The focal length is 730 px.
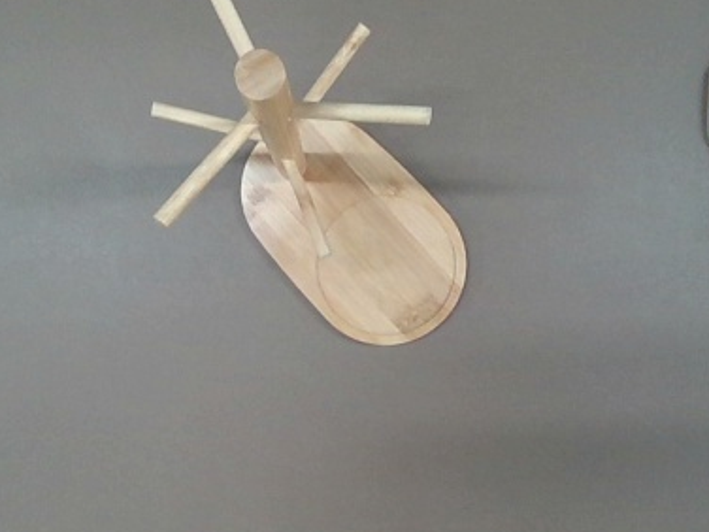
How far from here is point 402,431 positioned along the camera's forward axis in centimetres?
63.9

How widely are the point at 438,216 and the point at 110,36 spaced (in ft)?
1.05

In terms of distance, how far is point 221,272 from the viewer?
0.64m

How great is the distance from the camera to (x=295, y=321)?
25.11 inches

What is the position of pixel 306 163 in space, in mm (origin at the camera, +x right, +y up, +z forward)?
(-42, 87, 633)

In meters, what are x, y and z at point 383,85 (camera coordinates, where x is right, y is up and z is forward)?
(0.024, 0.154, 0.645)

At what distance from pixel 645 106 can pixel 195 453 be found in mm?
497

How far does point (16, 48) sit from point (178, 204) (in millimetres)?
362

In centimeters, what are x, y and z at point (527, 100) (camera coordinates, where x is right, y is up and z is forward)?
(14.8, 14.1, 65.0)

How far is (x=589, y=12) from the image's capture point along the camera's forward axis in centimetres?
65.3

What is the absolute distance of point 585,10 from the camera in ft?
2.14

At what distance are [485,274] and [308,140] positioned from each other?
0.630 ft

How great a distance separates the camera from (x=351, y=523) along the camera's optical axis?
2.087ft

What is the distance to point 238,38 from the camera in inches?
15.17

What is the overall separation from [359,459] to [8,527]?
320mm

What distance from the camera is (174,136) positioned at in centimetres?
63.7

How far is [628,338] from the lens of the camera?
0.65 m

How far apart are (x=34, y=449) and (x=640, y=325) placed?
54.7 centimetres
